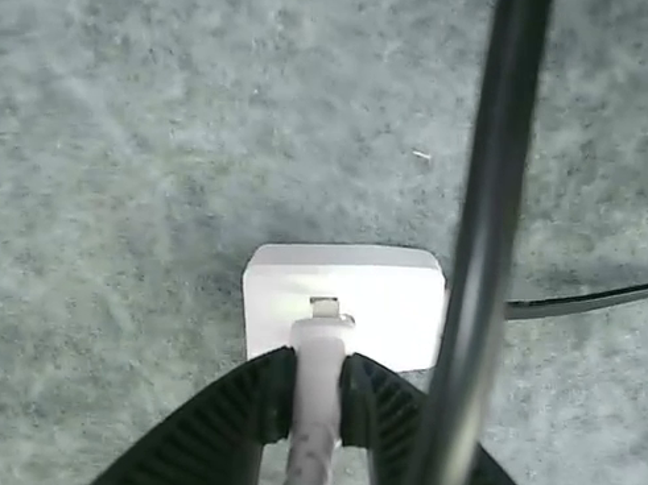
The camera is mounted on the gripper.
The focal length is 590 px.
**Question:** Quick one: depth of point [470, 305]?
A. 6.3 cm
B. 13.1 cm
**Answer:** A

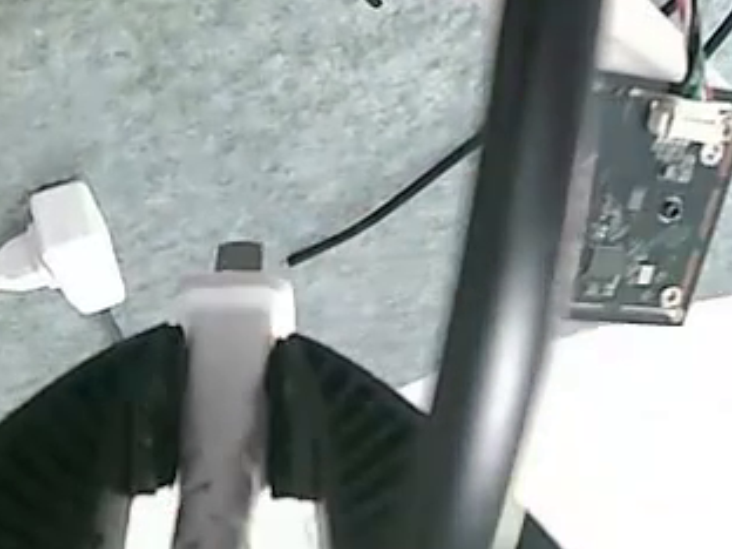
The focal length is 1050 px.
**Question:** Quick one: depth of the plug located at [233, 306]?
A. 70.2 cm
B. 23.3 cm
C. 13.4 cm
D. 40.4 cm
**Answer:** C

